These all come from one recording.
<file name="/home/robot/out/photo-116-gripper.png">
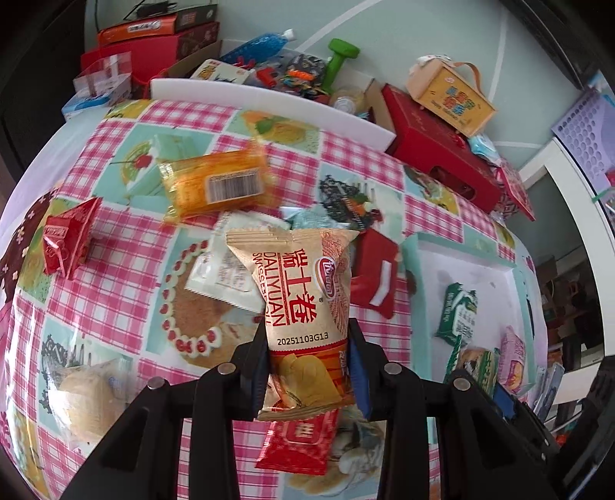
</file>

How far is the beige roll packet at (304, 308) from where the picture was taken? 92 millimeters
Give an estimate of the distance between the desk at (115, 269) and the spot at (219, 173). 126 millimeters
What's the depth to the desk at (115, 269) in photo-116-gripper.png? 158 millimeters
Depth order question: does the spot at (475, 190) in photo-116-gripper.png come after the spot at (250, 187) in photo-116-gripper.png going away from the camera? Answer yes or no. yes
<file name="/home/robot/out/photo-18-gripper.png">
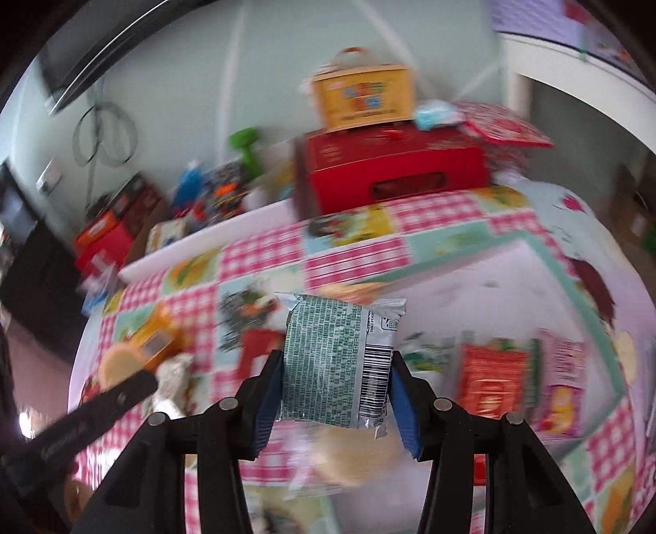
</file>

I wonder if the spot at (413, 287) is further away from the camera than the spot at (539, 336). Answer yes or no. yes
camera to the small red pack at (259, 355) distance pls 234 millimeters
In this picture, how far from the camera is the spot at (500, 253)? 255 millimeters
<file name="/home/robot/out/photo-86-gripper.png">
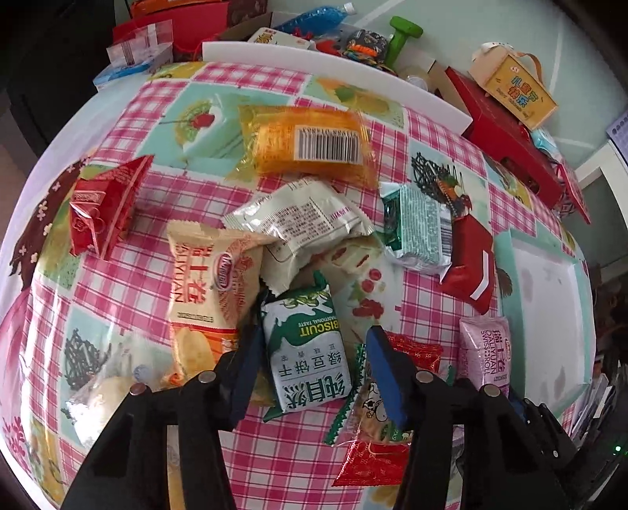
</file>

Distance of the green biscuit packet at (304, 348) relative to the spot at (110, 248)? 123 millimeters
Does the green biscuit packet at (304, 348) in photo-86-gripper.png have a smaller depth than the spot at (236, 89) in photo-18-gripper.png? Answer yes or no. yes
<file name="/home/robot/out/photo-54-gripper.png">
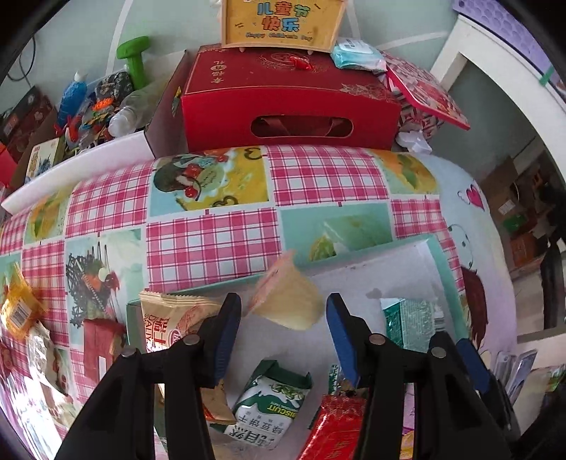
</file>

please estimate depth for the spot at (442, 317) 150 millimeters
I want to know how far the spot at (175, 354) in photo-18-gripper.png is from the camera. 273 millimeters
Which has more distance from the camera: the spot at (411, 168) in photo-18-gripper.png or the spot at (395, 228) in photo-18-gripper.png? the spot at (411, 168) in photo-18-gripper.png
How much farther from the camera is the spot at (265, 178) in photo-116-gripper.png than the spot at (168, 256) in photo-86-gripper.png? 62 millimeters
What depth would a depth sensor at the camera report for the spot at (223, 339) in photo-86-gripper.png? 103 millimeters
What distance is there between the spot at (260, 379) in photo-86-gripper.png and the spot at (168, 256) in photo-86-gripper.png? 100 millimeters
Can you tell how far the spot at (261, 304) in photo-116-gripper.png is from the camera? 181 millimeters
